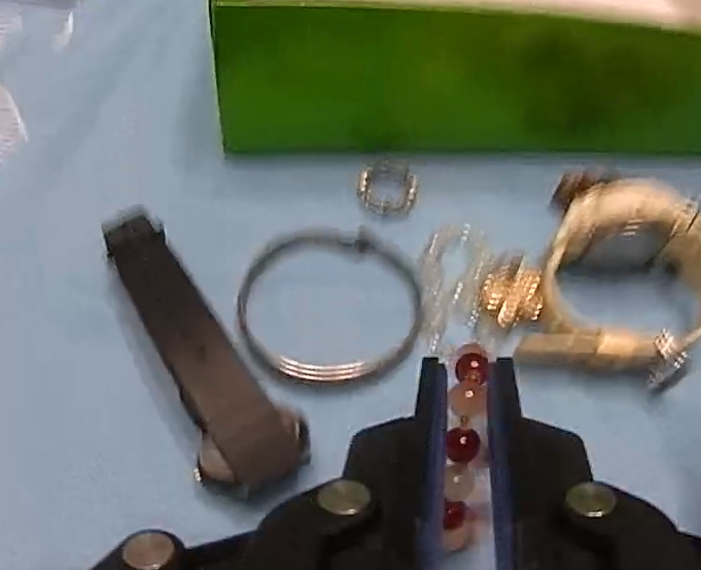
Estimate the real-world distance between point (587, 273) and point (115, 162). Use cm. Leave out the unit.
18.9
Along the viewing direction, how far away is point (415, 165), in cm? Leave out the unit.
24.8
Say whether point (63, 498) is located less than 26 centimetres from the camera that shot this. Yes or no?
yes
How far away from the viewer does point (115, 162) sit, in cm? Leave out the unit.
24.0
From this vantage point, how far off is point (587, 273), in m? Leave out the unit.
0.222
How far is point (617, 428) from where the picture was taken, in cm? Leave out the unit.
18.7
